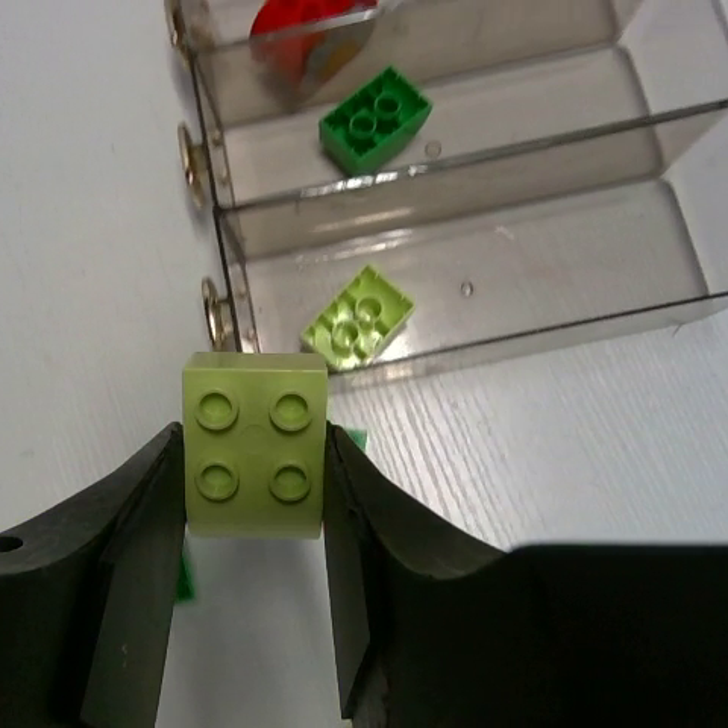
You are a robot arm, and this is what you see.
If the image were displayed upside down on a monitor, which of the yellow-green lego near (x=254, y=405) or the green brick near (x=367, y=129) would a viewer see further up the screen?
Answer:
the yellow-green lego
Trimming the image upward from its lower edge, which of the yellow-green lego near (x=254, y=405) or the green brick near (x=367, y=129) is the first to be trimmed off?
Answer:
the yellow-green lego
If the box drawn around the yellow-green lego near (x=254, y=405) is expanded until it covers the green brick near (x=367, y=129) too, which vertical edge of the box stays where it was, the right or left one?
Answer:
left
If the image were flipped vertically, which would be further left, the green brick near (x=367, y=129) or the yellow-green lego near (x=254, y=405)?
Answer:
the yellow-green lego
